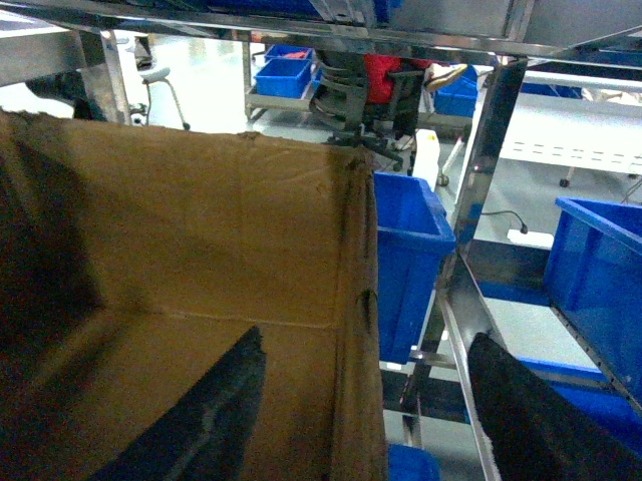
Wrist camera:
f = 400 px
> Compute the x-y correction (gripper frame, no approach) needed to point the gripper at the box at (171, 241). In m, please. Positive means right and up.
(-0.153, -0.105)
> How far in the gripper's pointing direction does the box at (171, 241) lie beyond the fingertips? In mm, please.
237
